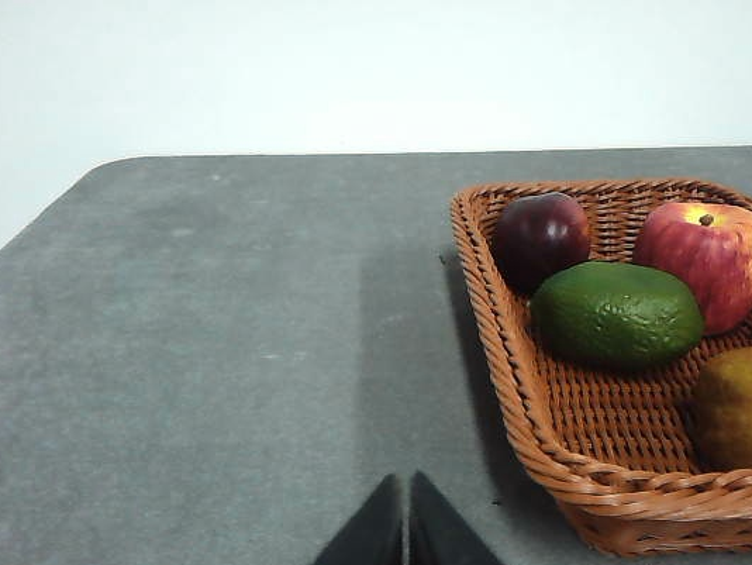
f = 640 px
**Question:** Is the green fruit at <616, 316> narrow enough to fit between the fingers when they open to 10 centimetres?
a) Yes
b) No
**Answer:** a)

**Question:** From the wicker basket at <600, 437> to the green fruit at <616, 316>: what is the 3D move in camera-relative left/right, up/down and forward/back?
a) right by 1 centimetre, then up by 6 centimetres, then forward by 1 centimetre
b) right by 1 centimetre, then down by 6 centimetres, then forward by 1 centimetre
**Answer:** a)

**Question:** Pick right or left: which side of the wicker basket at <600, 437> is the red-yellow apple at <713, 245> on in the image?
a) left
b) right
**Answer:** b)

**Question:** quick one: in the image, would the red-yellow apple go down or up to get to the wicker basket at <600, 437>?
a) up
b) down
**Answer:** b)

